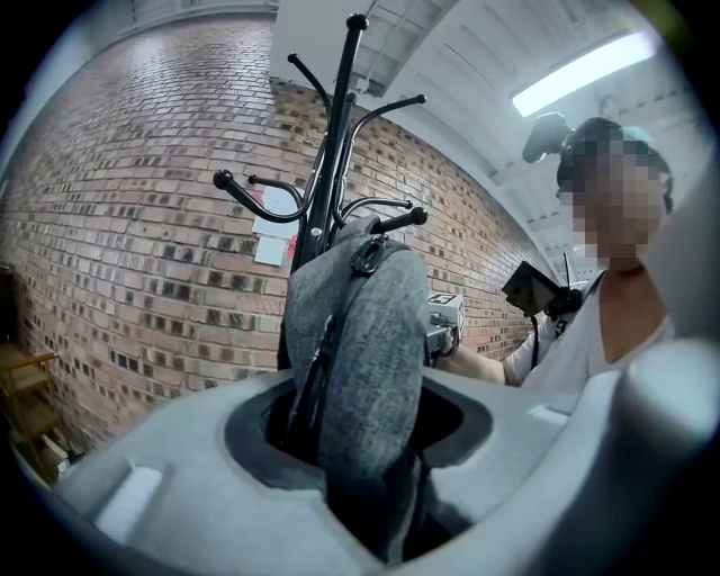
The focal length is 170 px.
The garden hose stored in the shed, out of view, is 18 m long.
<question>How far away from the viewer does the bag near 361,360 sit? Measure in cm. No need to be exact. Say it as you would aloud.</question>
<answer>seven centimetres</answer>
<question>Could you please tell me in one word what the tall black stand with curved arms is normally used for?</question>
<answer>Hanging</answer>
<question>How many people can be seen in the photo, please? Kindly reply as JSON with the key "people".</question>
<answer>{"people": 1}</answer>
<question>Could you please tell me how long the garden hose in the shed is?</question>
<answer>The garden hose is 18 m long.</answer>
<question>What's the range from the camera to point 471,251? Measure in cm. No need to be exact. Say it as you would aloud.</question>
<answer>ninety-eight centimetres</answer>
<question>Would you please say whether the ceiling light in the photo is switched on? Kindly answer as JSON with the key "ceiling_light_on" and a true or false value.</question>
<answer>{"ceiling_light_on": true}</answer>
